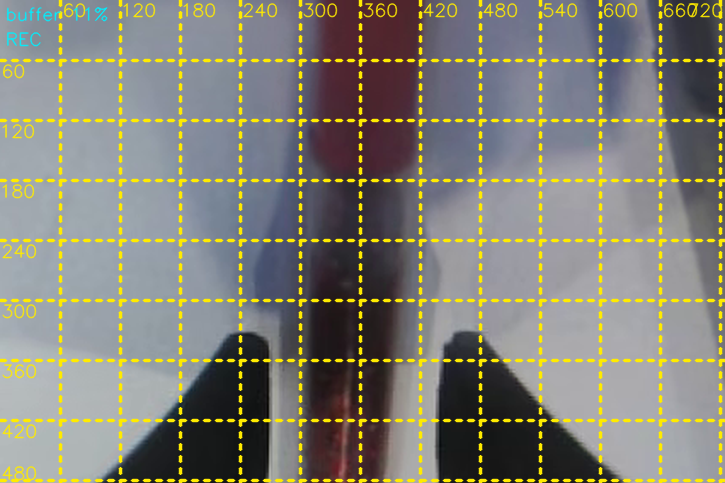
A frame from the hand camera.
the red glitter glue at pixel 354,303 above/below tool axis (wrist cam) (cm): 1.6 up
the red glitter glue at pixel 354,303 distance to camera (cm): 11.3
